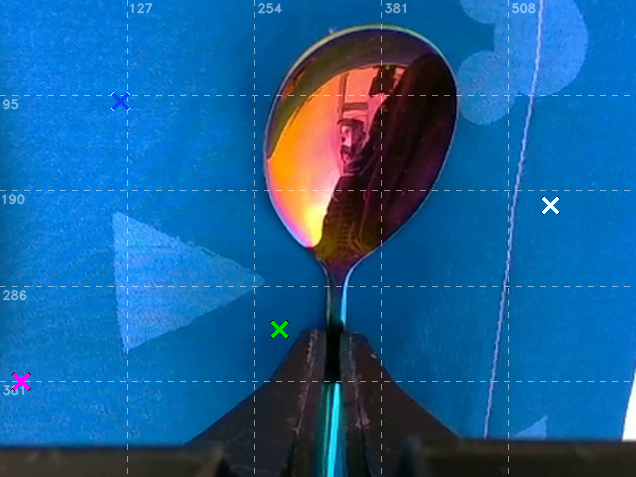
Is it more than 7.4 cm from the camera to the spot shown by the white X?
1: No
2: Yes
2

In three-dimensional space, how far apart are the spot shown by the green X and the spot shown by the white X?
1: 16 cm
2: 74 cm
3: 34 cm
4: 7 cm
4

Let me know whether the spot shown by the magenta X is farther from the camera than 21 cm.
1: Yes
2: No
2

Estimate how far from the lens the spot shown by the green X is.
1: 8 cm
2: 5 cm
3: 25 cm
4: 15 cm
4

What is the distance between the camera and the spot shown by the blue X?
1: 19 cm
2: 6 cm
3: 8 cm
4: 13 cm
4

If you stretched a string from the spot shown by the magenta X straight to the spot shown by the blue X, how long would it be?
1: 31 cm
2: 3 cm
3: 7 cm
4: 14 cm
3

